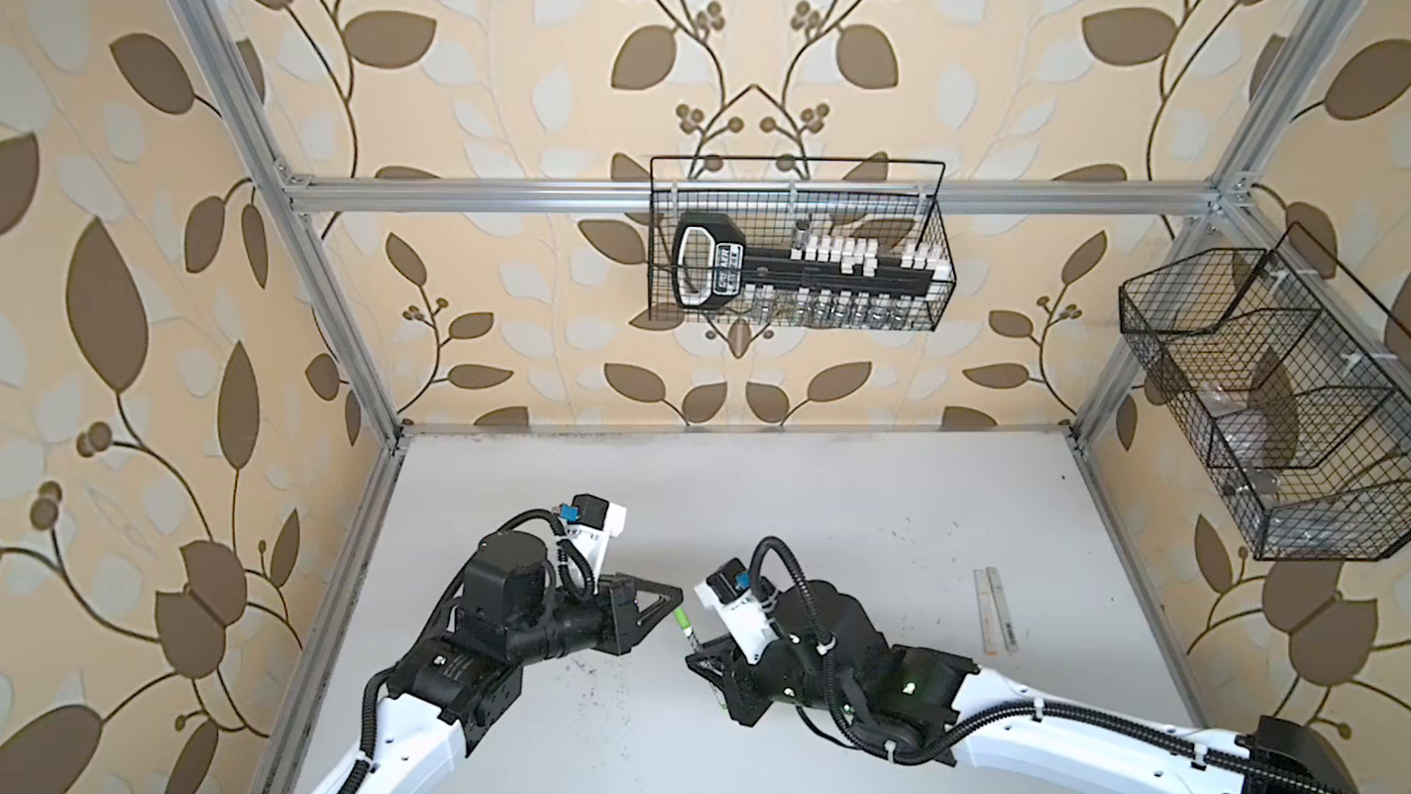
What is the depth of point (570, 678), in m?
0.96
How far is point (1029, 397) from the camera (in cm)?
121.5
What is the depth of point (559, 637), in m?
0.64
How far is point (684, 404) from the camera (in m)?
1.25
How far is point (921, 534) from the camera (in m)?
1.10
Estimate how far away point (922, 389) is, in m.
1.21
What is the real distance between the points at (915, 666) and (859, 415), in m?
0.73
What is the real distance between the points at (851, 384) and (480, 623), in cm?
81.3
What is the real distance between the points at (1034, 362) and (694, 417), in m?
0.56
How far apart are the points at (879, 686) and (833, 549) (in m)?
0.50
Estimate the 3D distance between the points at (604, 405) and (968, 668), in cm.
82.3
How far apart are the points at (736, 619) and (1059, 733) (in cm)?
28.2
